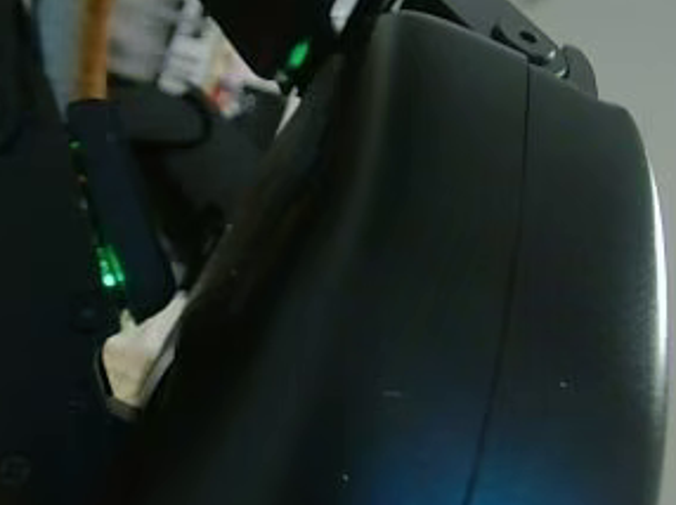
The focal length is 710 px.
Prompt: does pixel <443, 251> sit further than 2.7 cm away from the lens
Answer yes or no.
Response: Yes

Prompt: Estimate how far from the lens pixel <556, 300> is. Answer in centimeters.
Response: Roughly 6.9 cm

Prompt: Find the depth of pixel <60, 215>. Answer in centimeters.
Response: Roughly 7.2 cm

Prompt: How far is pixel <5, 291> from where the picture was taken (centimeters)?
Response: Roughly 6.9 cm

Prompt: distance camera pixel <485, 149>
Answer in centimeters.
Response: Roughly 7.3 cm

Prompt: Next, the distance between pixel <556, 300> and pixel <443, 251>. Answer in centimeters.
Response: Roughly 1.1 cm

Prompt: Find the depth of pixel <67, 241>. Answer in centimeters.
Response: Roughly 7.2 cm

